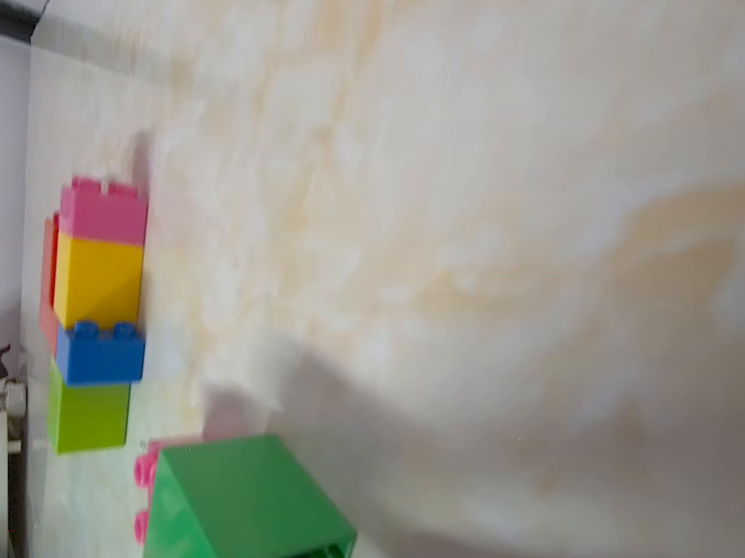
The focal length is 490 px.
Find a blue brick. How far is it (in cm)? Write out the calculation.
Location: (98, 359)
Endpoints: (100, 329), (100, 384)
Size in pixels = 384 - 329 = 55 px
Real size ≈ 2.3 cm
Depth = focal length × real size / size in pixels = 490 × 2.3 / 55 = 20.5 cm
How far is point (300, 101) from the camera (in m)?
0.123
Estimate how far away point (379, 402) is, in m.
0.098
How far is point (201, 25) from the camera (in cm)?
17.3
